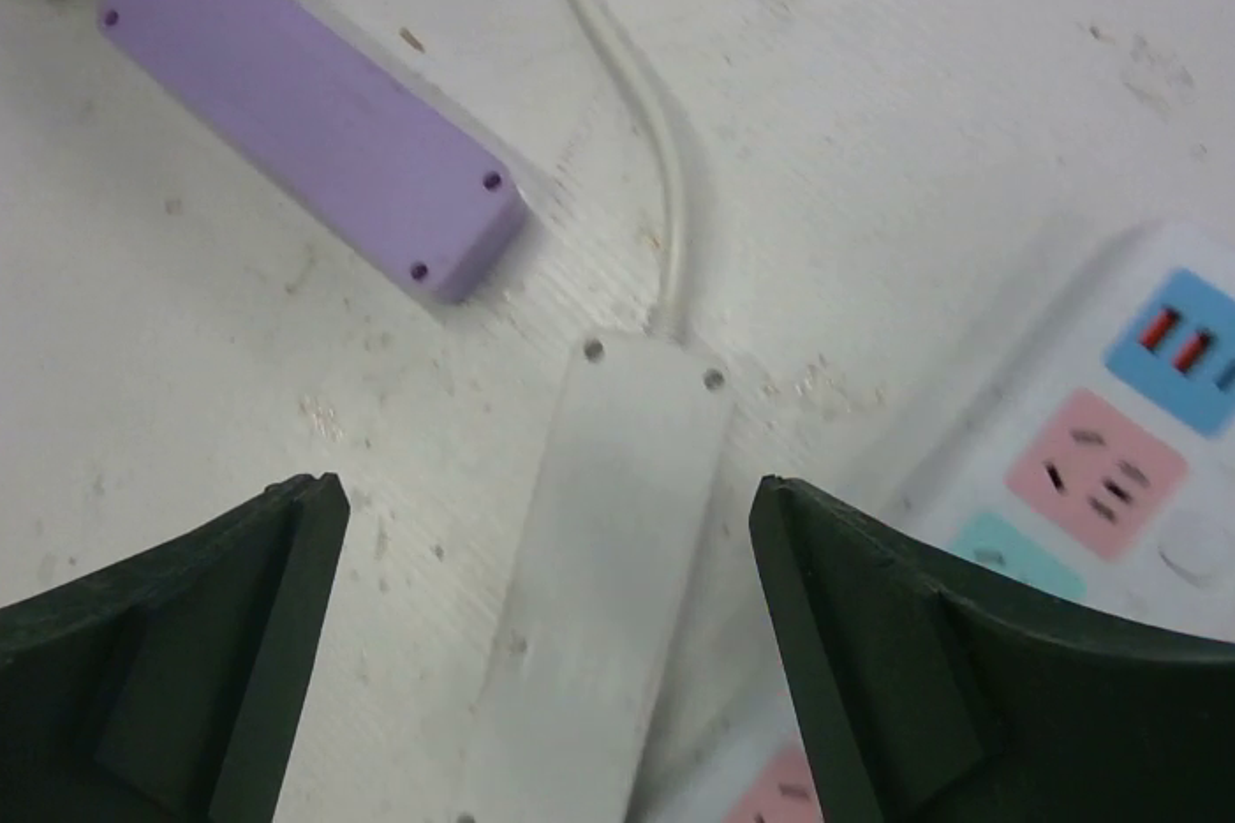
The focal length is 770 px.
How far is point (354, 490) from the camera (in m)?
0.269
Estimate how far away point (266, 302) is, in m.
0.280
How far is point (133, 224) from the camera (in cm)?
29.2
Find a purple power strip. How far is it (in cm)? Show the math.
Position in the image: (381, 166)
Opposite edges: (264, 171), (361, 54)
Apparent size = √((361 - 264)² + (171 - 54)²) = 152 px
Physical size ≈ 4.9 cm
Depth = focal length × physical size / apparent size = 770 × 4.9 / 152 = 24.8 cm
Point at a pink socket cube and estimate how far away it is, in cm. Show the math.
Position in the image: (1096, 474)
Opposite edges: (1044, 434), (1152, 515)
Apparent size = √((1152 - 1044)² + (515 - 434)²) = 135 px
Physical size ≈ 3.4 cm
Depth = focal length × physical size / apparent size = 770 × 3.4 / 135 = 19.4 cm
